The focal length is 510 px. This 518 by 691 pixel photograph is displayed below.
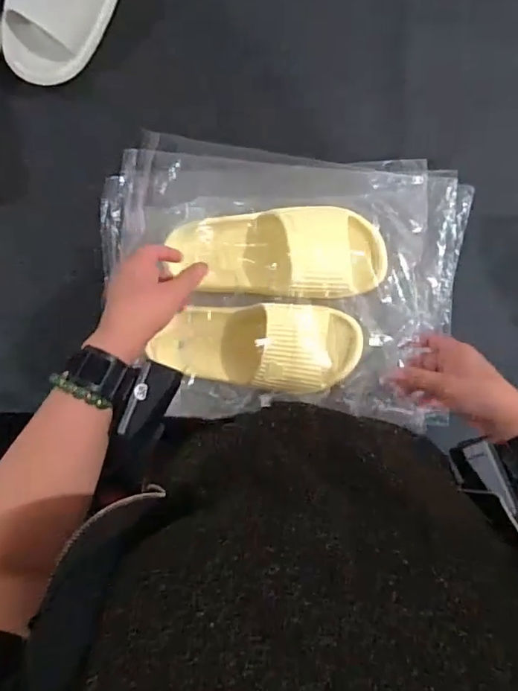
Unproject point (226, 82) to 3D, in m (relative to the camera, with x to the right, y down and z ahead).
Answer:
(-0.040, -0.328, 0.641)

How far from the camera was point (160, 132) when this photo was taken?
0.635 m

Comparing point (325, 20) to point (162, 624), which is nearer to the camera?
point (162, 624)

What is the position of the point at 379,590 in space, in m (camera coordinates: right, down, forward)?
(0.057, 0.116, 0.244)

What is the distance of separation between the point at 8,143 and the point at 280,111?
13.04 inches

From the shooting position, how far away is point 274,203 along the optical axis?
60.3 centimetres

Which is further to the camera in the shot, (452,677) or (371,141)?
(371,141)

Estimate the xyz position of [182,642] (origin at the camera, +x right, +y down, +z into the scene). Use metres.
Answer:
(-0.032, 0.126, 0.217)

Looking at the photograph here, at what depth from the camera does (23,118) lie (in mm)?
610

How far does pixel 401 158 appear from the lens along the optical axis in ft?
1.987

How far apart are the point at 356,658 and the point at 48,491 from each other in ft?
0.965

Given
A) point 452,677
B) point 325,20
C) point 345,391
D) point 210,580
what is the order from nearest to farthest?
point 452,677
point 210,580
point 345,391
point 325,20

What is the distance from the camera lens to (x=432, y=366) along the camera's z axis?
21.80 inches

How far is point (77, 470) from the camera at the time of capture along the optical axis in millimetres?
437

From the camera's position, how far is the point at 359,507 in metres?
0.305

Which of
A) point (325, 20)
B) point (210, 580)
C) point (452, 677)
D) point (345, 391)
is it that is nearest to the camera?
point (452, 677)

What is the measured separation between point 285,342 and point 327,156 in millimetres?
243

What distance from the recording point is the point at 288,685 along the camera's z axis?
20.4cm

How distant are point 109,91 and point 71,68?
4.8cm

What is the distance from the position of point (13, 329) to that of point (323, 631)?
0.580 metres

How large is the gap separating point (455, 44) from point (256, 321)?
40.3 centimetres

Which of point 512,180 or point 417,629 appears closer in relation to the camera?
point 417,629

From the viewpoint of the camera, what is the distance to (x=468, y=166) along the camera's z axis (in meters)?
0.605
